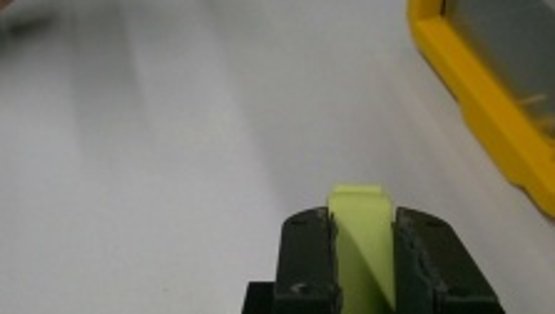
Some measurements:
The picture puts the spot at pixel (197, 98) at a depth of 33.6 centimeters.
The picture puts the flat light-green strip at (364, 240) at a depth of 8.8 centimeters.
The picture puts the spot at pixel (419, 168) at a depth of 27.7 centimeters.
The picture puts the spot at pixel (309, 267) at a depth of 7.4 centimeters.
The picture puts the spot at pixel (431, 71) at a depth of 32.7 centimeters.
